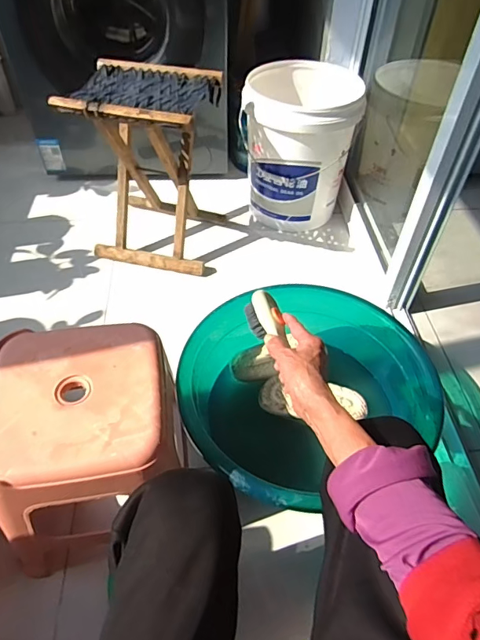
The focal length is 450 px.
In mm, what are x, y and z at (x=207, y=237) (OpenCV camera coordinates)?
(-94, -236, 1289)

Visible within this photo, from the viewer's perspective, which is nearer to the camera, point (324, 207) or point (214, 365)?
point (214, 365)

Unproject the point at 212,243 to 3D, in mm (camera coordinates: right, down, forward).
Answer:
(-77, -214, 1261)

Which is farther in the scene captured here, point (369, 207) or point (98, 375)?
point (369, 207)

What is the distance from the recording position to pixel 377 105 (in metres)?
1.219

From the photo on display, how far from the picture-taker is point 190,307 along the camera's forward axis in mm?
1122

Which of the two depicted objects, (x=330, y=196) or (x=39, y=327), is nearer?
(x=39, y=327)

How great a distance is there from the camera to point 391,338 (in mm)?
866

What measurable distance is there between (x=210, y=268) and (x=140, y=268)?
0.186 m

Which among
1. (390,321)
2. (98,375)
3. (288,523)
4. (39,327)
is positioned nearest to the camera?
(98,375)

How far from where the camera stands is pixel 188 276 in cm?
119.4

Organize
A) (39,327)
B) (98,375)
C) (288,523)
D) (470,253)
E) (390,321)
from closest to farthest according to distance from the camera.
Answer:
1. (98,375)
2. (288,523)
3. (390,321)
4. (39,327)
5. (470,253)

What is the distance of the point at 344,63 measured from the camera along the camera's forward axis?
1265 mm

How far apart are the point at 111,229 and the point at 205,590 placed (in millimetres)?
1122

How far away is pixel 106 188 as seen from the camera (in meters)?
1.449

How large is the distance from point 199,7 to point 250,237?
58.7cm

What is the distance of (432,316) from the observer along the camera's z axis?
1.134 metres

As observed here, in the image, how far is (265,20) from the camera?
59.95 inches

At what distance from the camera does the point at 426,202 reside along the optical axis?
897mm

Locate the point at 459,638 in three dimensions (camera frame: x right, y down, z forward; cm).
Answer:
(13.8, 19.9, 28.2)

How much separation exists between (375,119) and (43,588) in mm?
1272

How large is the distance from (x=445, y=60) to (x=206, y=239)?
0.746 metres

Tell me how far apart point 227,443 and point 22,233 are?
0.895 metres
